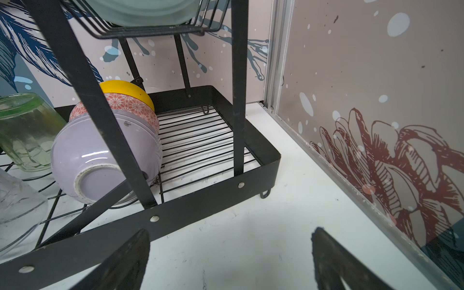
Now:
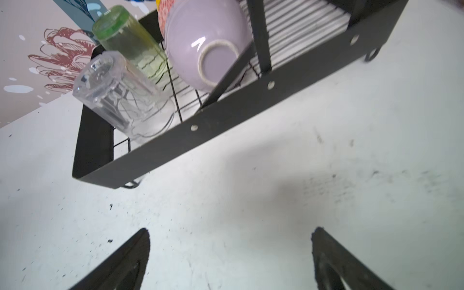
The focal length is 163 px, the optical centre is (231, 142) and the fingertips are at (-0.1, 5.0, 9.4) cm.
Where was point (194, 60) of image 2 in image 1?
[72, 175]
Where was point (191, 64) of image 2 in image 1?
[69, 179]
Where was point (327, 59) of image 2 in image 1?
[219, 197]
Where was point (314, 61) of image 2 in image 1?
[205, 199]
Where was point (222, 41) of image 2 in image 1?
[110, 165]
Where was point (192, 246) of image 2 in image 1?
out of view
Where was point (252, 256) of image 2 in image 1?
out of view
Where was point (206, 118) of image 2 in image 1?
[52, 256]
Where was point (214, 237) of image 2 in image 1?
out of view
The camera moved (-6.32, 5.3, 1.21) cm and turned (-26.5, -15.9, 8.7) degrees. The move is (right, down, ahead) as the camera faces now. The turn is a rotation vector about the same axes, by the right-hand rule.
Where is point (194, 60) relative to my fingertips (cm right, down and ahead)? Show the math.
Same point in image 1: (72, 175)
Lens distortion: small, but non-square pixels can throw off triangulation
Depth ≈ 18.5 cm
Right of the camera ≈ -4.2 cm
Down from the camera ≈ -8.8 cm
Offset = (right, down, depth) - fingertips = (-4.2, -8.8, 18.5) - (-0.1, 5.0, 9.4) = (-4.1, -13.8, 9.1) cm
Would the fingertips close on that exact spot? no
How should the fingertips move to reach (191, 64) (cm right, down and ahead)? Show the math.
Same point in image 1: (69, 179)
Lens distortion: small, but non-square pixels can throw off triangulation
Depth ≈ 18.9 cm
Right of the camera ≈ -4.6 cm
Down from the camera ≈ -8.4 cm
Offset = (right, down, depth) - fingertips = (-4.6, -8.4, 18.9) - (-0.1, 5.0, 9.4) = (-4.5, -13.4, 9.5) cm
Would the fingertips close on that exact spot? no
